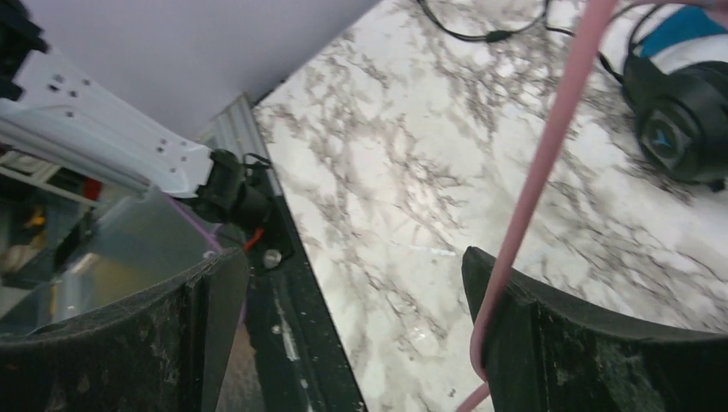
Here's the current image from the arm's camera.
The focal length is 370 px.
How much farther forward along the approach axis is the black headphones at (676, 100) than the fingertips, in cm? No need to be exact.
Around 17 cm forward.
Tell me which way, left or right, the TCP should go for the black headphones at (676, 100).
For the black headphones at (676, 100), it's right.
